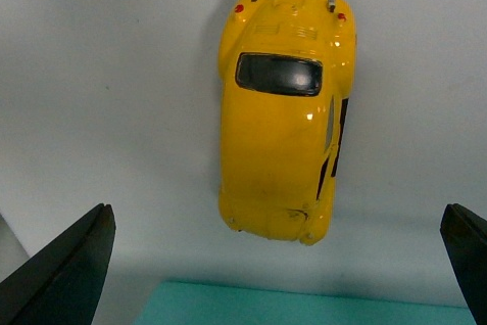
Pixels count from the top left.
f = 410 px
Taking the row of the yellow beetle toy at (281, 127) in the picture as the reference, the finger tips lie below it.
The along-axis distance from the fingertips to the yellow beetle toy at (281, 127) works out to 29 mm.
